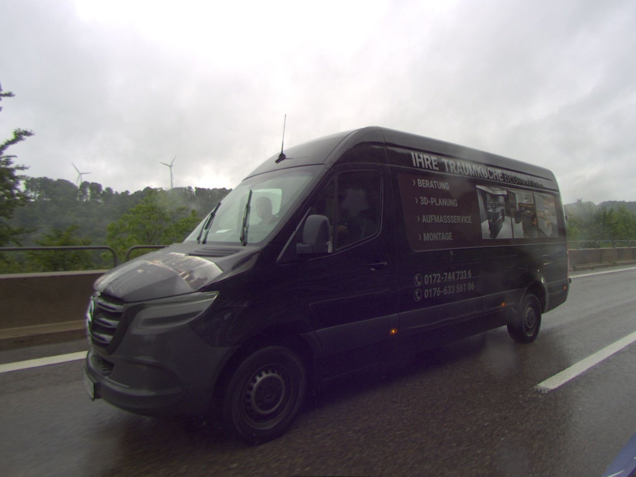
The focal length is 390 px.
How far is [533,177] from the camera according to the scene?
568cm

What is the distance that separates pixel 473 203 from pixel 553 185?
2400 millimetres

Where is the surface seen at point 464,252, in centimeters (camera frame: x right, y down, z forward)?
(164, 15, 434)

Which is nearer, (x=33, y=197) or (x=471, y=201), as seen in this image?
(x=471, y=201)

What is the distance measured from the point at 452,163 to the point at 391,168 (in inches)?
45.8

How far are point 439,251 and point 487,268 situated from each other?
95 cm

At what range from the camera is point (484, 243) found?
4693 mm

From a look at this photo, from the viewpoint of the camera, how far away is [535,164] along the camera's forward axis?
5.72m

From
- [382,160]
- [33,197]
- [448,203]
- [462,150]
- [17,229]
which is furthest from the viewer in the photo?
[33,197]

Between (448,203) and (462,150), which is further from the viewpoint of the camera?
(462,150)

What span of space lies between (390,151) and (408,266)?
1115mm

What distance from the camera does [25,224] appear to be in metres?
14.3

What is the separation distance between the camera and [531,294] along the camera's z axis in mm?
5446

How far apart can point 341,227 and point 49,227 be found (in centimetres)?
1322

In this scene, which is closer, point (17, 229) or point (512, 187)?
point (512, 187)

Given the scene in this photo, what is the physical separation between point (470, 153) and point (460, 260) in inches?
51.9

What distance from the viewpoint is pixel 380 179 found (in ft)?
12.8

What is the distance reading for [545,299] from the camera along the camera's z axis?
19.6 ft

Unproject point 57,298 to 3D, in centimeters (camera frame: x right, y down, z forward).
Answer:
(-388, 86, 606)

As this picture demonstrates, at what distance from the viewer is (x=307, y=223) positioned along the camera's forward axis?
473cm

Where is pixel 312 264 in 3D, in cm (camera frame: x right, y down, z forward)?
(-4, 20, 312)

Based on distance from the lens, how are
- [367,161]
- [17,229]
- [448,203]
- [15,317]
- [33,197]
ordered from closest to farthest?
[367,161] → [448,203] → [15,317] → [17,229] → [33,197]

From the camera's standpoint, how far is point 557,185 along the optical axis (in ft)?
20.4
